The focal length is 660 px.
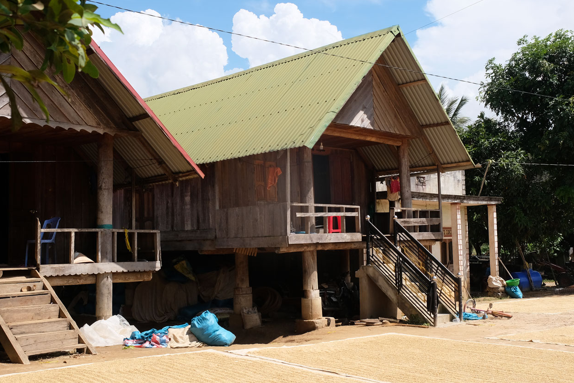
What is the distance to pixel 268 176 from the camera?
16.3m

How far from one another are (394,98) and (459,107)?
24.5 m

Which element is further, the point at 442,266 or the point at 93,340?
the point at 442,266

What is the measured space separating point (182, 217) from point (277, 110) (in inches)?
154

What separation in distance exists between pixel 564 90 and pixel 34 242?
2320cm

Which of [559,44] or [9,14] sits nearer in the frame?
[9,14]

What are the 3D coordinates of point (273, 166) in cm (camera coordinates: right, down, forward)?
(-32, -62, 1628)

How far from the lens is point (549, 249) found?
111 ft

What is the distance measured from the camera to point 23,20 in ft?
13.5

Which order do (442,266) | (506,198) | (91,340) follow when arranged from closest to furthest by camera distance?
1. (91,340)
2. (442,266)
3. (506,198)

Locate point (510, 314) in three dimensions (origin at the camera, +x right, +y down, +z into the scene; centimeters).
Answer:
(595, 326, 1724)

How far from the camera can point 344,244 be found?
1658 centimetres

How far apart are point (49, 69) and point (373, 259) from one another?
8.74 meters

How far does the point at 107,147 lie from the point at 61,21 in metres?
9.87

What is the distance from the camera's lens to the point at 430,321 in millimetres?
14764

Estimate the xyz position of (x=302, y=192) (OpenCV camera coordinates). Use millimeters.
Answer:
(367, 16, 15187)

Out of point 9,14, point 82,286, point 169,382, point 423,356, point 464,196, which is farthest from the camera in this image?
point 464,196

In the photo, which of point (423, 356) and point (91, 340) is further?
point (91, 340)

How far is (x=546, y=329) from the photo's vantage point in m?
14.1

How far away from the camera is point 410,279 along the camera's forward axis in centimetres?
1599

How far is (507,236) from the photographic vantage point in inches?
1172

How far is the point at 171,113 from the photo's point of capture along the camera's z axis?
21672 mm

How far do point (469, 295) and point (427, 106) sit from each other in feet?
24.0
